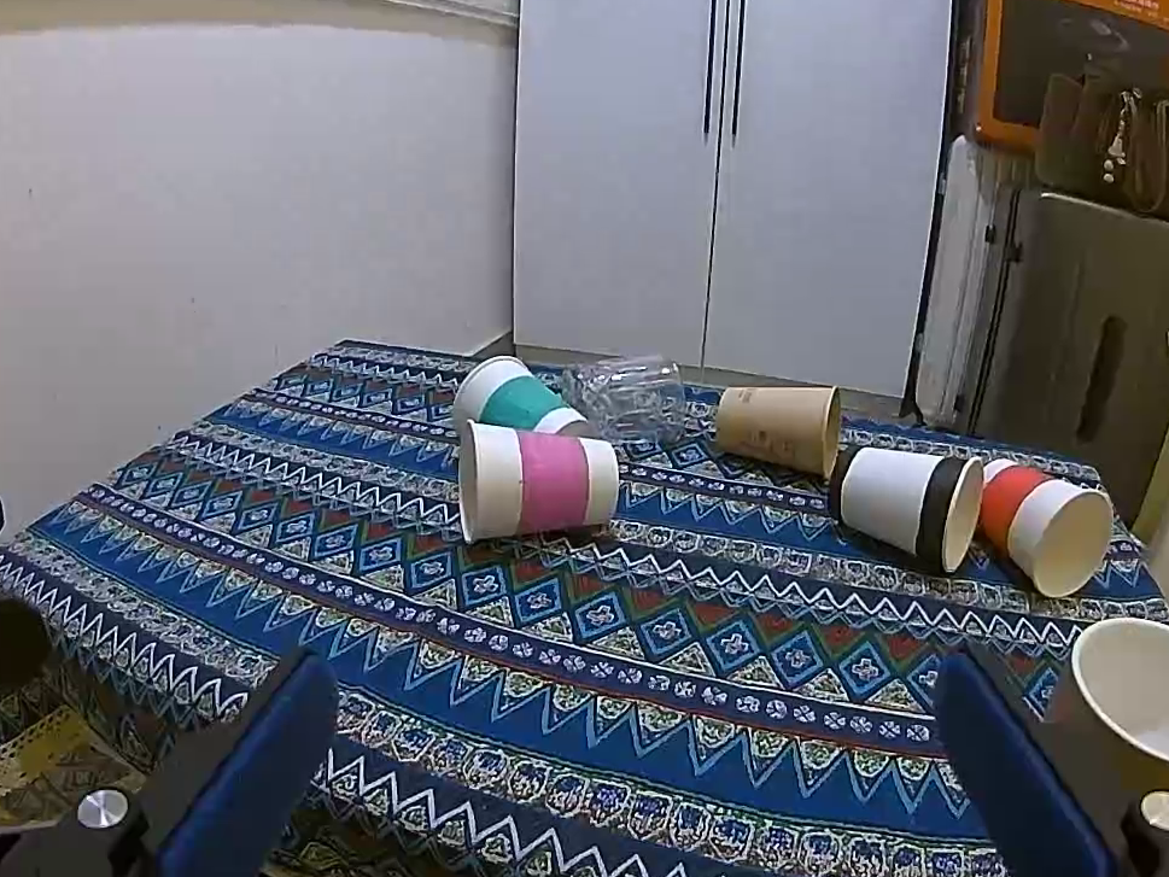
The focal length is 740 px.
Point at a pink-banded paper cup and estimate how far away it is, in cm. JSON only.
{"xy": [520, 481], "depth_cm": 43.4}
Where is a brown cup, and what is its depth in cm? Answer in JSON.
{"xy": [789, 427], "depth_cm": 53.7}
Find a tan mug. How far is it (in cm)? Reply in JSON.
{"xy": [1157, 699], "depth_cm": 27.1}
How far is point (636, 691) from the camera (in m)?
0.35
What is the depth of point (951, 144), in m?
1.43
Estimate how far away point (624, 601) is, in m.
0.42
